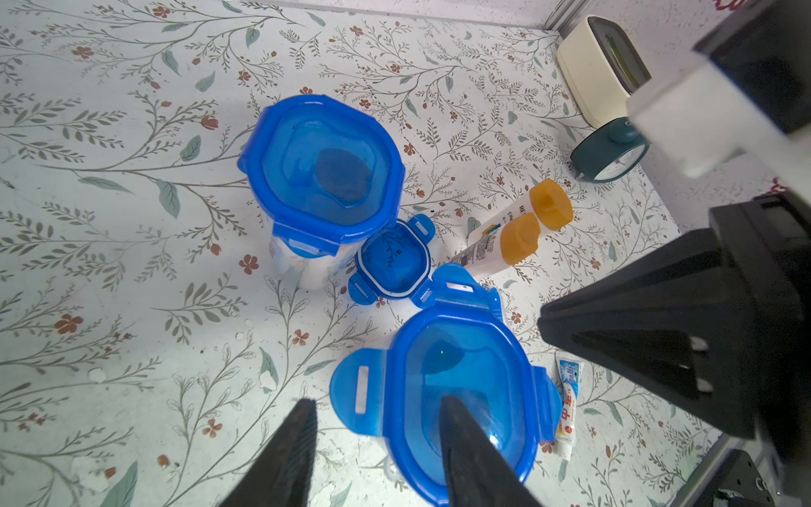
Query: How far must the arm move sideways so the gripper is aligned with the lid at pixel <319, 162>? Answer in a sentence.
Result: The TCP must translate sideways to align with the lid at pixel <319, 162>, by 3.7 centimeters left.
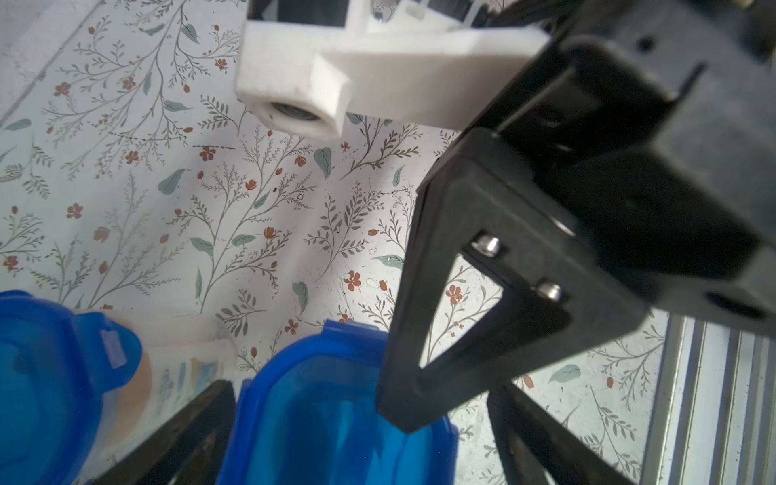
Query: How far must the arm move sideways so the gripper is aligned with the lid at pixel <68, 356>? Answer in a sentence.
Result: The TCP must translate sideways to align with the lid at pixel <68, 356>, by 12.3 centimeters left.
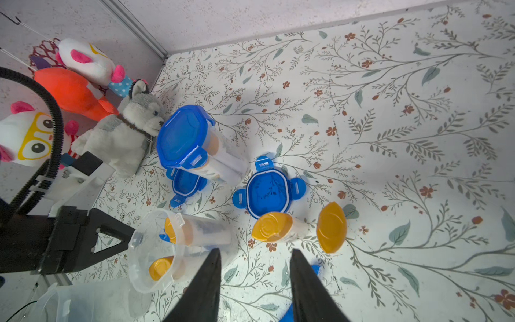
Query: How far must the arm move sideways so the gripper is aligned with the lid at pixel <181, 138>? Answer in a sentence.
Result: The TCP must translate sideways to align with the lid at pixel <181, 138>, by 10.0 centimeters left.
